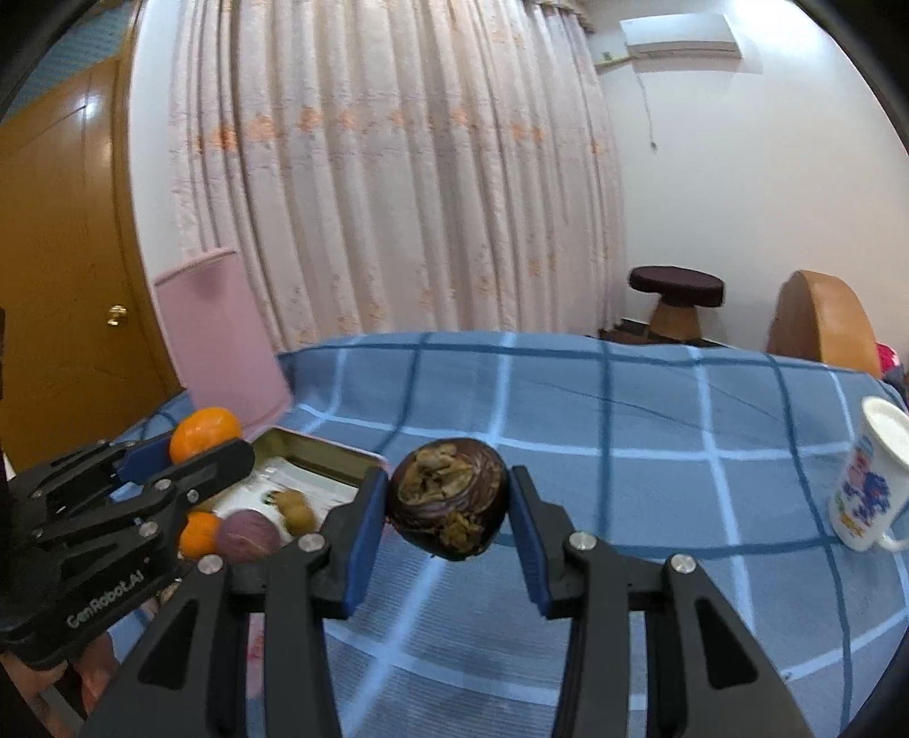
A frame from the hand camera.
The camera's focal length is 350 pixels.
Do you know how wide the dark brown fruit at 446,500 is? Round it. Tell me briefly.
Maybe 4 centimeters.

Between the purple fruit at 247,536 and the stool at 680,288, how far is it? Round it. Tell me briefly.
About 204 centimeters apart.

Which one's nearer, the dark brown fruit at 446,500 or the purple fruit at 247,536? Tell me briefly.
The dark brown fruit is nearer the lens.

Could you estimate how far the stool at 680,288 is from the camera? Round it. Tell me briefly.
Close to 151 centimeters.

